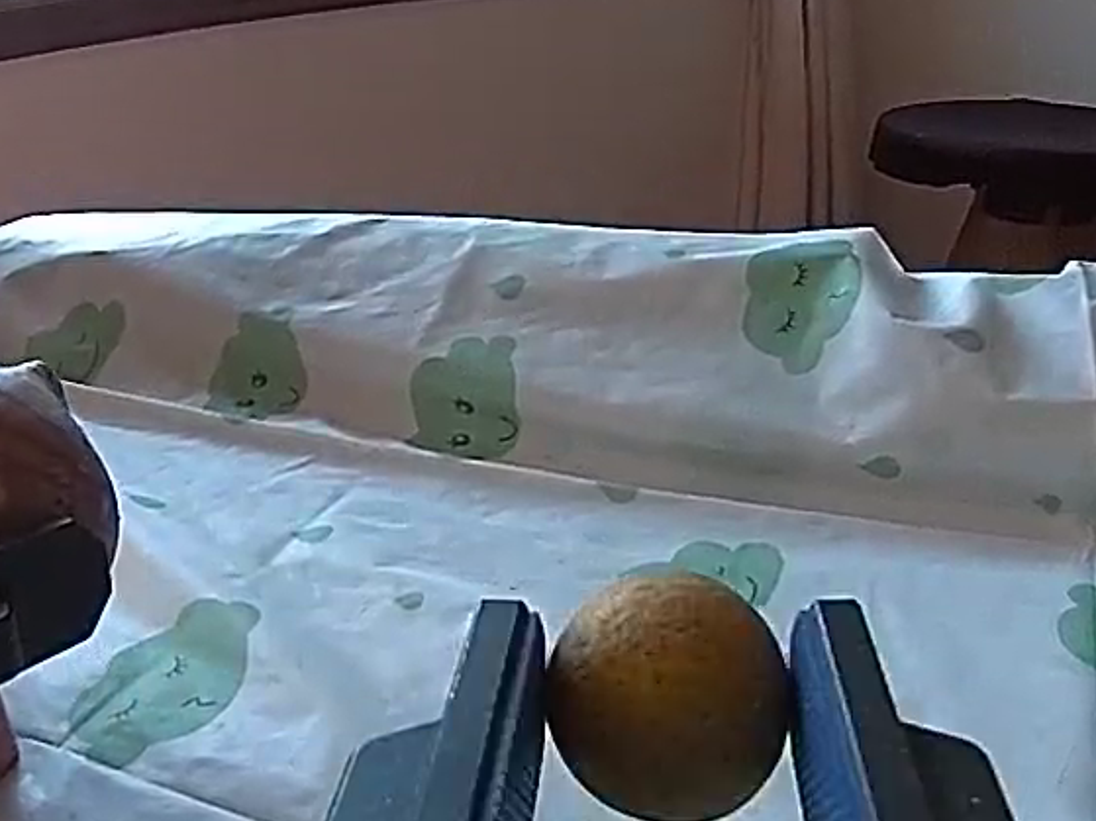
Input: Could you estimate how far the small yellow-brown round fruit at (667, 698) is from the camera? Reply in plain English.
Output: The z-distance from the camera to the small yellow-brown round fruit at (667, 698) is 0.111 m.
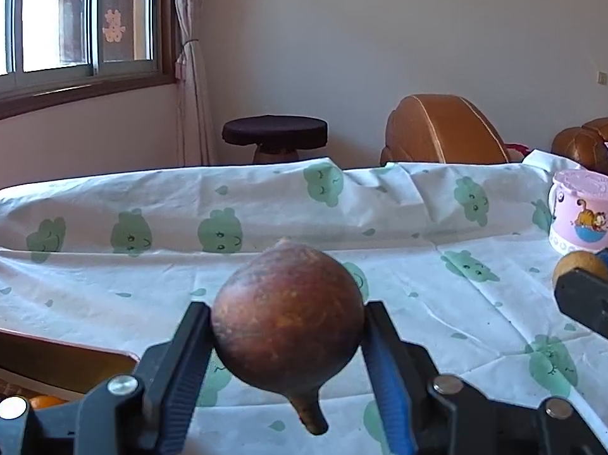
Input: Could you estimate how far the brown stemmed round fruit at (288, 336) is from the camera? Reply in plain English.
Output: The z-distance from the camera to the brown stemmed round fruit at (288, 336) is 0.094 m.
